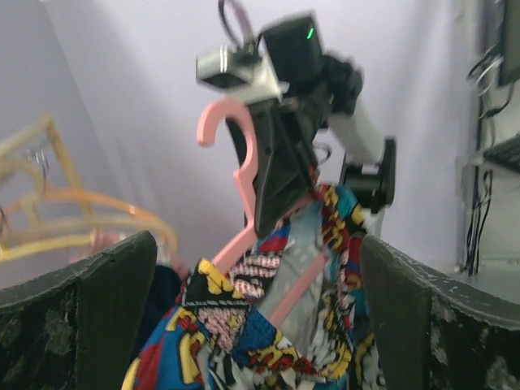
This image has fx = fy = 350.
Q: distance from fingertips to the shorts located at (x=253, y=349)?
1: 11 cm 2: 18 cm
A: 2: 18 cm
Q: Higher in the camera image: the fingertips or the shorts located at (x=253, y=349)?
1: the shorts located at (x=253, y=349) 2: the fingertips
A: 2: the fingertips
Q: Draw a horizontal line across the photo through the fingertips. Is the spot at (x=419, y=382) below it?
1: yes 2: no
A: 1: yes
